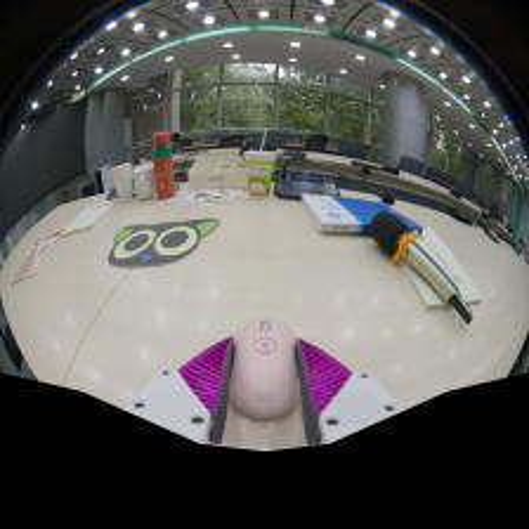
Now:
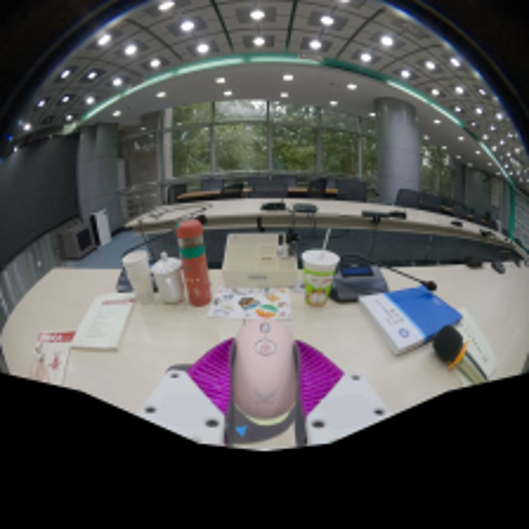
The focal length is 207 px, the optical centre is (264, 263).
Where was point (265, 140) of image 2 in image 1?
[274, 101]
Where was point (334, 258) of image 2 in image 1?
[272, 153]
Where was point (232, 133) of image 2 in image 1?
[242, 94]
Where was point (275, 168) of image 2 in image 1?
[280, 127]
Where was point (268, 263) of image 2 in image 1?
[226, 169]
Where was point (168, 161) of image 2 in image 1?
[175, 118]
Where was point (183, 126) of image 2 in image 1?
[191, 86]
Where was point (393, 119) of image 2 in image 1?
[401, 92]
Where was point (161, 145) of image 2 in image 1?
[169, 104]
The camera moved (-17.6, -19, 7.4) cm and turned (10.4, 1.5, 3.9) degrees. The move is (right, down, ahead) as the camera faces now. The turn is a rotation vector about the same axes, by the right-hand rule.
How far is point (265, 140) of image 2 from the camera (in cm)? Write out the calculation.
Match in image 1: (274, 101)
Lens distortion: too large to triangulate
Depth by eye ≈ 436.4 cm
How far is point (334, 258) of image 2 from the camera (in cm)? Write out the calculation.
Match in image 1: (272, 153)
Lens distortion: too large to triangulate
Depth by eye ≈ 47.8 cm
